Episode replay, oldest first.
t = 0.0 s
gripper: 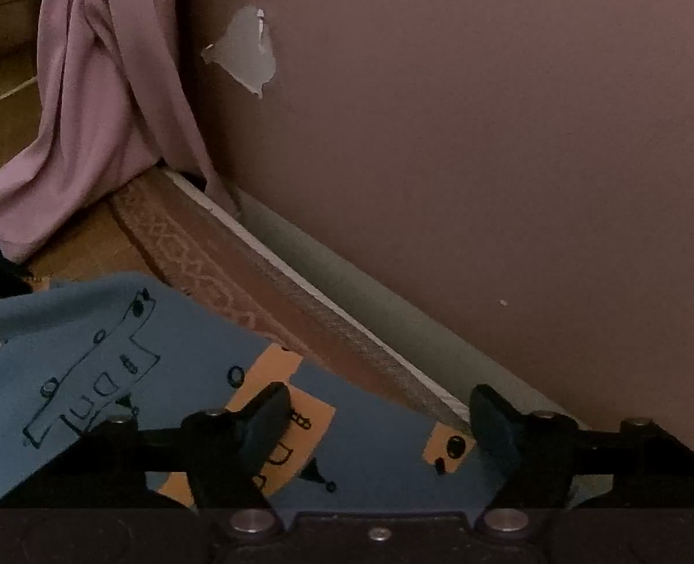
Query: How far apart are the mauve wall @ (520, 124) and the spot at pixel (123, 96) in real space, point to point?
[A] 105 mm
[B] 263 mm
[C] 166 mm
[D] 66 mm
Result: B
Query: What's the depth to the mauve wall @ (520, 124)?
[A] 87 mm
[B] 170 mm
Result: B
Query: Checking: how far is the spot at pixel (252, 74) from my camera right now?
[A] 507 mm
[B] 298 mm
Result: B
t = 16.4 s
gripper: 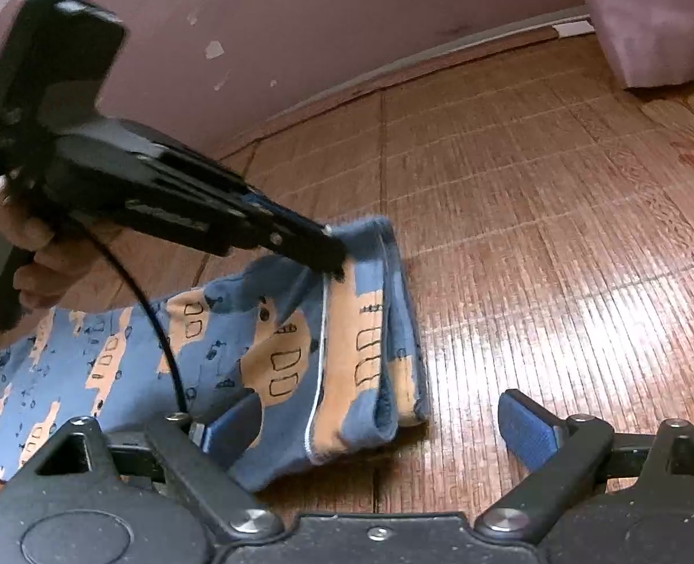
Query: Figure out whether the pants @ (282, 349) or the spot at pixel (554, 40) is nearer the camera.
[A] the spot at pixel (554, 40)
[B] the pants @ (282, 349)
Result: B
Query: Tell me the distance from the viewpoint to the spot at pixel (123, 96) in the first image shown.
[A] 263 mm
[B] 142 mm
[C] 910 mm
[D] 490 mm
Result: A
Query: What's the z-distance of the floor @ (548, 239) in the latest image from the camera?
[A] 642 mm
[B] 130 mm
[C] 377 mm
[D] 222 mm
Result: D
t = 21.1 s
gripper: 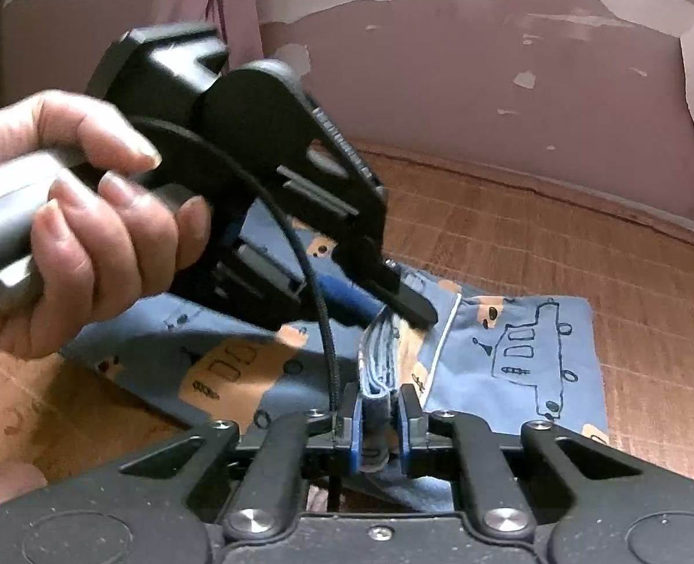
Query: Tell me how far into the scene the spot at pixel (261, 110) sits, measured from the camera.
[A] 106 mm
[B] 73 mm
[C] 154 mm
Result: C
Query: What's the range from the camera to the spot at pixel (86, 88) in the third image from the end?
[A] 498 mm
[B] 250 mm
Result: B
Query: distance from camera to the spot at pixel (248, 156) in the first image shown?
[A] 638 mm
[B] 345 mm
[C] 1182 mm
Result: B
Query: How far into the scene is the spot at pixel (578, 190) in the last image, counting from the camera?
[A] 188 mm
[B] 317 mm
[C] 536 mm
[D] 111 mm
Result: C
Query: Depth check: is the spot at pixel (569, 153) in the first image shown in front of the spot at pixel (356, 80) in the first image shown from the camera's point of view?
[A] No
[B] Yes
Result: B
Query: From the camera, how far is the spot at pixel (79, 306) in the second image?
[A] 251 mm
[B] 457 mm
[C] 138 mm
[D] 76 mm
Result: B
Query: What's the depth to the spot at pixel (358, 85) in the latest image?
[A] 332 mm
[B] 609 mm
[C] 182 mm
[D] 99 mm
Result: B
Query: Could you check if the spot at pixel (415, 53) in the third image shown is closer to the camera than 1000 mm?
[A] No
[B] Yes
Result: B
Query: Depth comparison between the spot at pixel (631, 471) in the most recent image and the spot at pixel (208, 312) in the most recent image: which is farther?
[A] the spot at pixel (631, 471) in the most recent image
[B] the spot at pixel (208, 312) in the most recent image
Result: B
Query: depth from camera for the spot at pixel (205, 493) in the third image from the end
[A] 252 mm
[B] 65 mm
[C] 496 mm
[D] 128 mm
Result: B
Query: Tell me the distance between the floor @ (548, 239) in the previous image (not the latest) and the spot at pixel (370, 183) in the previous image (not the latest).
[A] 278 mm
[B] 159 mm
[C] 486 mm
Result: B
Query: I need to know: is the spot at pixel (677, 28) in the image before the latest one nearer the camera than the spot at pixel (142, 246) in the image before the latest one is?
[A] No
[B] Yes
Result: B
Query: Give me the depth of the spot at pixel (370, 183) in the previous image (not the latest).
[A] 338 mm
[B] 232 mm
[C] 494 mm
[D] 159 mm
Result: A
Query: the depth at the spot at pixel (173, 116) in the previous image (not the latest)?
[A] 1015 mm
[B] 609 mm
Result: B
